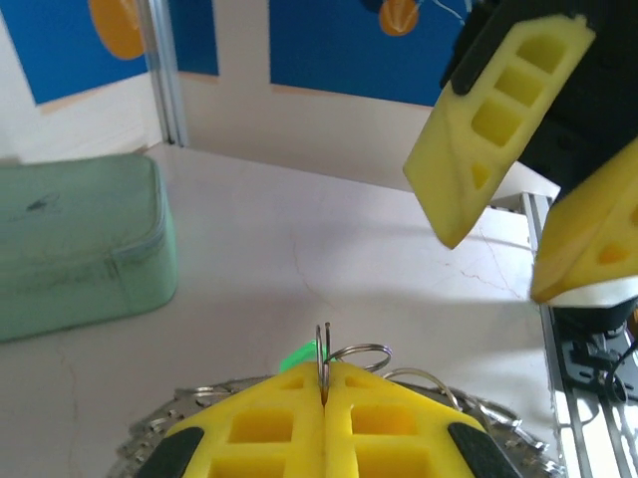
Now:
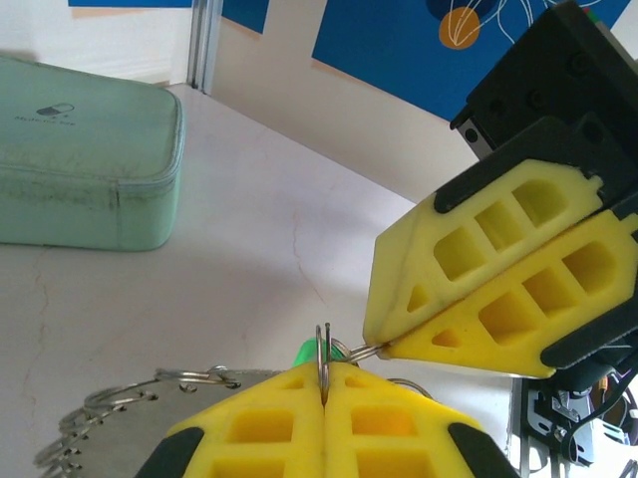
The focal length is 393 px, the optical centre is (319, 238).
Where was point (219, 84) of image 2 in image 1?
[194, 133]
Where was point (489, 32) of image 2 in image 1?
[428, 9]
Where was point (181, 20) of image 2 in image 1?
[142, 86]
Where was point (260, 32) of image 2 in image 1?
[217, 74]
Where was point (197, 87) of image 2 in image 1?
[174, 142]
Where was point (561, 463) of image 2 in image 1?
[614, 407]
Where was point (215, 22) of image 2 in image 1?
[174, 78]
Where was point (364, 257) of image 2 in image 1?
[367, 257]
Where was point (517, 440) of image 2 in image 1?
[562, 395]
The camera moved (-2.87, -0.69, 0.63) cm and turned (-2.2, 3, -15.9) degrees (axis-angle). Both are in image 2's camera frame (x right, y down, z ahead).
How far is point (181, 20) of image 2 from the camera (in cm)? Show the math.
Same point in image 1: (142, 86)
Lens distortion: small
Corrected for the turn = (142, 86) rotated by (2.2, -3, 15.9) degrees = (167, 17)
Shift in x = 167 - 181 = -14 px
Pixels from centre = 167 - 319 = -152 px
Depth = (focal length * move right - pixels from centre * move ahead) / shift = (393 * (-2.87) - (-152) * 0.63) / (-14) = (-1127.91 - (-95.76)) / (-14) = -1032.15 / (-14) = 73.7 cm
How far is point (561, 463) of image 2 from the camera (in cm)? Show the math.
Same point in image 1: (614, 407)
Lens distortion: small
Corrected for the turn = (614, 407) rotated by (2.2, -3, 15.9) degrees = (526, 452)
Shift in x = 526 - 561 = -35 px
Pixels from centre = 526 - 319 = 207 px
Depth = (focal length * move right - pixels from centre * move ahead) / shift = (393 * (-2.87) - 207 * 0.63) / (-35) = (-1127.91 - 130.41) / (-35) = -1258.32 / (-35) = 36.0 cm
